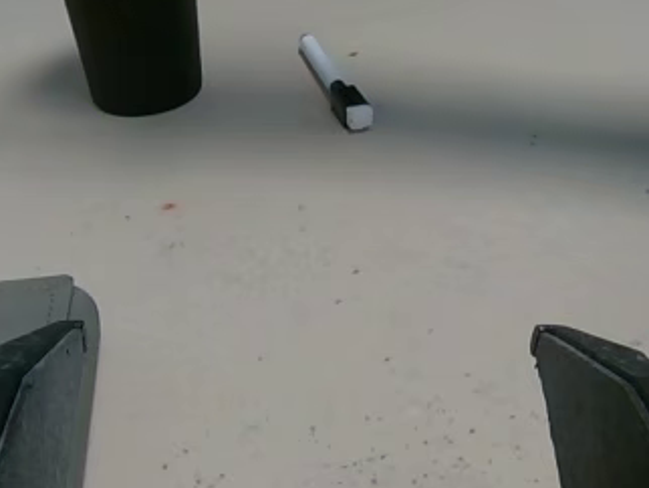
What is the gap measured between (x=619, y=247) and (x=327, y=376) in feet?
0.387

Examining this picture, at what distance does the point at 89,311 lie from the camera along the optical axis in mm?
245

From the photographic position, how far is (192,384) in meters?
0.239

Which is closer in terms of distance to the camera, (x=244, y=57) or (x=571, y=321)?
(x=571, y=321)

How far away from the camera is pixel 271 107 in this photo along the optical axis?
391 millimetres

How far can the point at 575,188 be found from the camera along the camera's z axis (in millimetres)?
320

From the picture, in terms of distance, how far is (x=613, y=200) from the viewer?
1.020 feet

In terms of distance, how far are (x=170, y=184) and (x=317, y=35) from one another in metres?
0.173

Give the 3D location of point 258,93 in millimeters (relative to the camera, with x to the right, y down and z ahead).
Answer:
(-34, -77, 407)

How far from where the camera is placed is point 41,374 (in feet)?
0.324

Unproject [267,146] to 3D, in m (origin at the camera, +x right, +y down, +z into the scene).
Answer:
(-0.027, -0.045, 0.361)

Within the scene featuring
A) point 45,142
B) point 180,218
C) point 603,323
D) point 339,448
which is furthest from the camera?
point 45,142

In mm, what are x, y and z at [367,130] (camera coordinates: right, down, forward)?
(19, -52, 369)

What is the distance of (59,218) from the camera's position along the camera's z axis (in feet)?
1.043

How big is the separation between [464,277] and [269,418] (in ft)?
0.293

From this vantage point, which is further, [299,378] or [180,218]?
[180,218]

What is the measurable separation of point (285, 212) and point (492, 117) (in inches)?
4.56

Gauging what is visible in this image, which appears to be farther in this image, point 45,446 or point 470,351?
point 470,351

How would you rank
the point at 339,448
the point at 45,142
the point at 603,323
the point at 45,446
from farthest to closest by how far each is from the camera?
1. the point at 45,142
2. the point at 603,323
3. the point at 339,448
4. the point at 45,446

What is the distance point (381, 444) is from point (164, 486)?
0.198ft

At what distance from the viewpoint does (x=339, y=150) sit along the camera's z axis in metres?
0.354

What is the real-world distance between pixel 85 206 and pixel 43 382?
0.784ft

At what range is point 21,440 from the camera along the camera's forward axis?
0.088 m
